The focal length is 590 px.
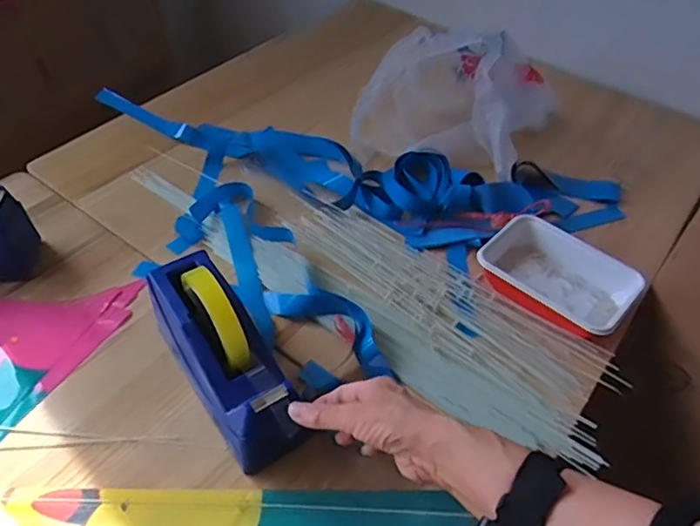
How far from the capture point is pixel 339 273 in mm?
710

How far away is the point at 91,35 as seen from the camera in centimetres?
112.1

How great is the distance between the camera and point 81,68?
3.604ft

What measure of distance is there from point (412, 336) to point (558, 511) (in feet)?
1.02

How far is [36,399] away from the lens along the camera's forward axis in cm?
59.0

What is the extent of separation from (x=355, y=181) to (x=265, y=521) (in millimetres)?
455

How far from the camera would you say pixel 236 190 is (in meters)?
0.79

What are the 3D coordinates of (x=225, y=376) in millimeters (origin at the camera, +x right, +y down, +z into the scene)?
(-112, 102, 526)

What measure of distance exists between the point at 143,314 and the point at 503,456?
43.9cm

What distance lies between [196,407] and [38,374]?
174mm

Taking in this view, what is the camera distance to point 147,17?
128.6 cm

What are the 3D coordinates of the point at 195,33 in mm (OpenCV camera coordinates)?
(-394, -585, 1497)

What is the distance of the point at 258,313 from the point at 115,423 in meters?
0.18

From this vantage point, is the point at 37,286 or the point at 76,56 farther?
the point at 76,56

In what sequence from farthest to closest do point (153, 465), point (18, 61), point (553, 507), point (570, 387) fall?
point (18, 61)
point (570, 387)
point (153, 465)
point (553, 507)

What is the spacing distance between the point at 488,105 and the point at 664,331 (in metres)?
0.35

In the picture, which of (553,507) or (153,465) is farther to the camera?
(153,465)

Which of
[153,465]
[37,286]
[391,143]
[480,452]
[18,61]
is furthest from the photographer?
[18,61]

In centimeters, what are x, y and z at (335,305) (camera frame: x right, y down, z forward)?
(-1.6, 4.7, 65.5)

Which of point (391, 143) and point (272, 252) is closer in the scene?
point (272, 252)

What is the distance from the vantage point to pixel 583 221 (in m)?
0.80

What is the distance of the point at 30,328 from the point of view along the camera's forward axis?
2.111 ft

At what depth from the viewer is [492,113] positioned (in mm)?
780
